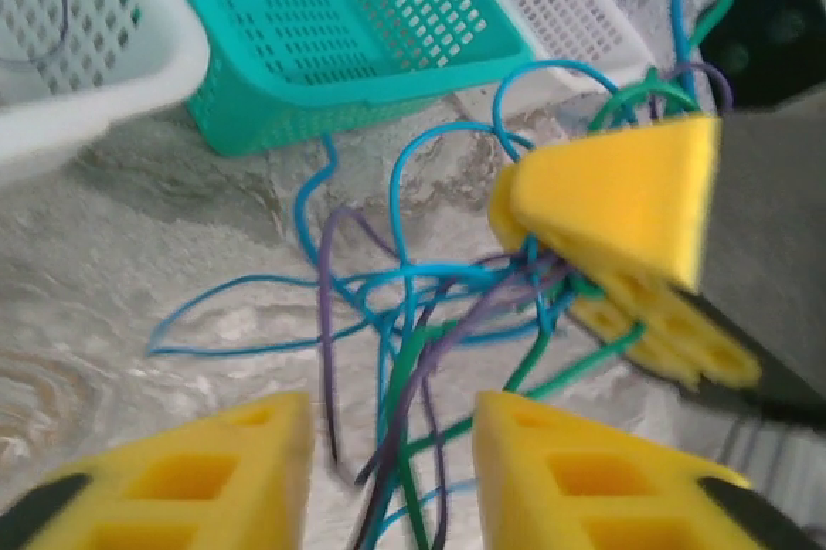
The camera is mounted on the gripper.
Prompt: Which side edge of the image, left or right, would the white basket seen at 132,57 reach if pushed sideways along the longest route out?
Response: right

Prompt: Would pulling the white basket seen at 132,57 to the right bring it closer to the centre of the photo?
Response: yes

